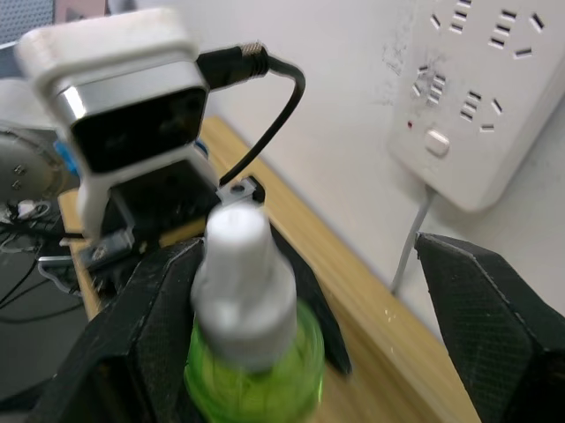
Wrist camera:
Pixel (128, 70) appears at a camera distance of 10.0 centimeters.
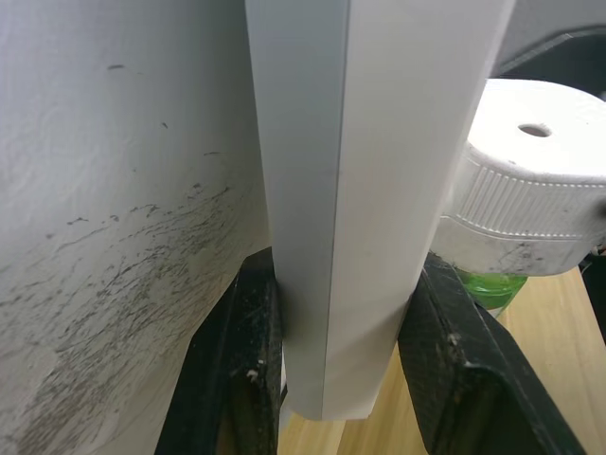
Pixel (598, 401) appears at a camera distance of 32.7 centimeters.
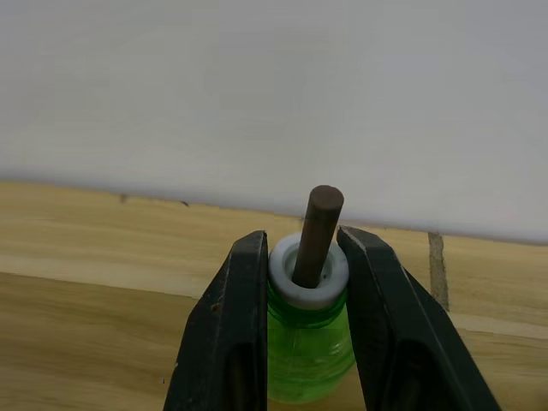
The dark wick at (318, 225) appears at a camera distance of 7.2 centimeters.
